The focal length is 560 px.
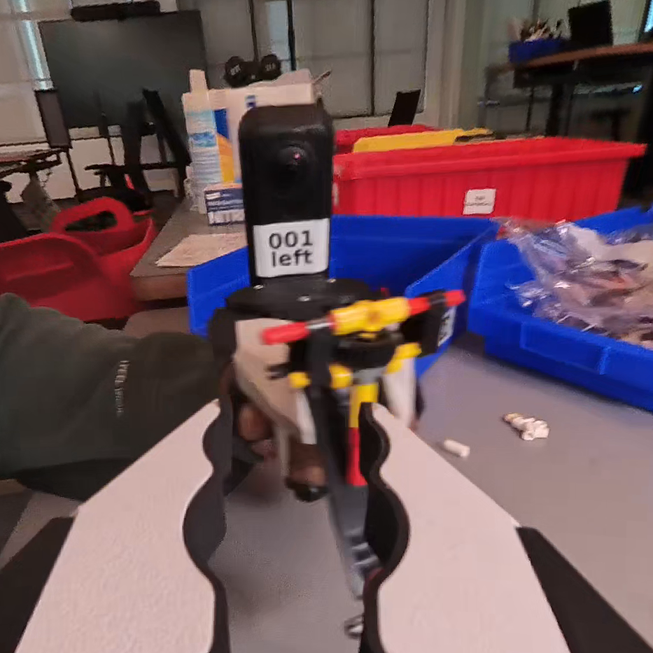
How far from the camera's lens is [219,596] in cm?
7.2

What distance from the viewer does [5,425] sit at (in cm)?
35.5

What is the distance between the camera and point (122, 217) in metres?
1.285

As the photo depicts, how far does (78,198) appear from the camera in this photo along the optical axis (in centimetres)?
462.0

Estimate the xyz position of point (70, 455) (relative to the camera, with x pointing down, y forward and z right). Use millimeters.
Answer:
(88, 358, -172)

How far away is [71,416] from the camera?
1.177 feet

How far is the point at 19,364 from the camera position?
0.368 metres

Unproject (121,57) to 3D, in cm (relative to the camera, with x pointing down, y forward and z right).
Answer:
(-223.9, 557.2, -183.0)

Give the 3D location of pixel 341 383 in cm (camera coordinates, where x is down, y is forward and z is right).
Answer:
(1.9, 17.2, 0.4)

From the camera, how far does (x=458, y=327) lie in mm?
610

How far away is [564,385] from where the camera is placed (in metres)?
0.501

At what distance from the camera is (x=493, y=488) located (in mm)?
361
